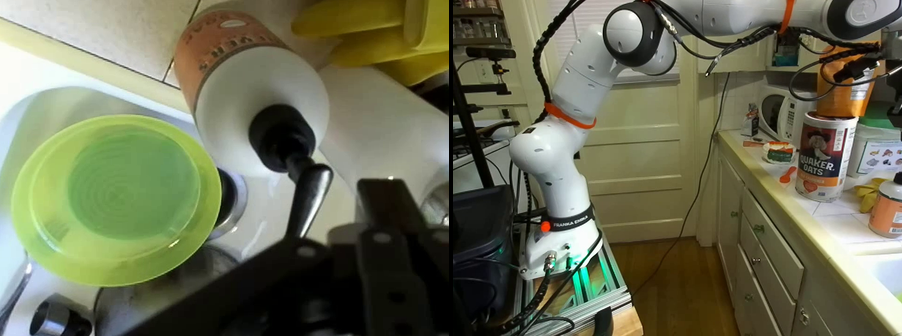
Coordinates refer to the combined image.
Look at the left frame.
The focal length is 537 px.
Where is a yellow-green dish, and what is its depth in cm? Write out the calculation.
Pixel: (115, 198)
Endpoints: (13, 220), (220, 180)
Apparent size = sqrt((220 - 13)**2 + (220 - 180)**2) = 211 px
True size ~ 18.6 cm
Distance from the camera = focal length * true size / apparent size = 537 * 18.6 / 211 = 47.3 cm
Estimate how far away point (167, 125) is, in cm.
48.0
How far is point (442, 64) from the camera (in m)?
0.368
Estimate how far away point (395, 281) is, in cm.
10.3
